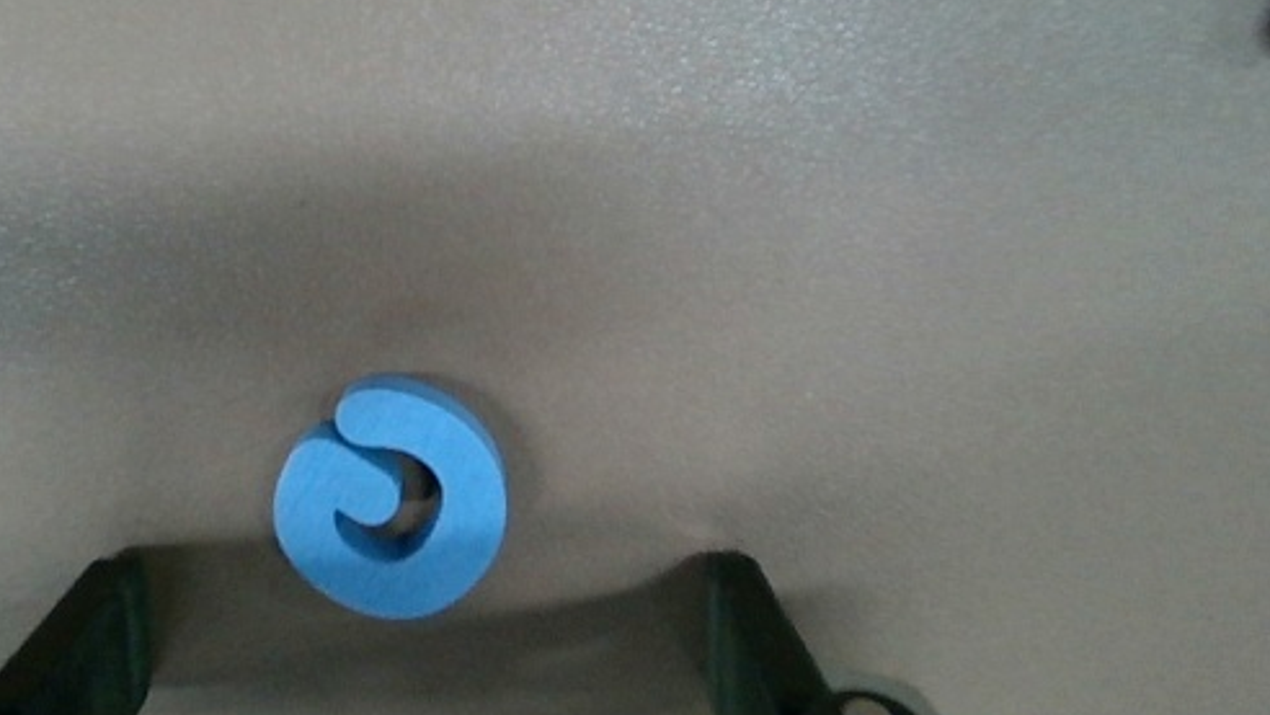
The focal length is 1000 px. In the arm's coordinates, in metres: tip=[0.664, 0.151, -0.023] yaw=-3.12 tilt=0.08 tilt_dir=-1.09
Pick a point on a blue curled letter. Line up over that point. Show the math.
Blue curled letter: at (339, 478)
Where the gripper would land: (425, 574)
Offset right in the picture ~ -0.009 m
Offset up in the picture ~ 0.024 m
Picture right, in the arm's axes = (cos(yaw), sin(yaw)) = (cos(-3.12), sin(-3.12)) = (-1.000, -0.022)
Picture up, in the arm's axes = (-sin(yaw), cos(yaw)) = (0.022, -1.000)
Move = offset right * picture right + offset up * picture up = -0.009 * (-1.000, -0.022) + 0.024 * (0.022, -1.000) = (0.010, -0.024) m
Target = tip + move = (0.664, 0.151) + (0.010, -0.024) = (0.674, 0.127) m
Distance to move = sqrt(0.010**2 + (-0.024)**2) = 0.026 m
Lined up already (within 0.02 m)? 0.026 >= 0.02, so no
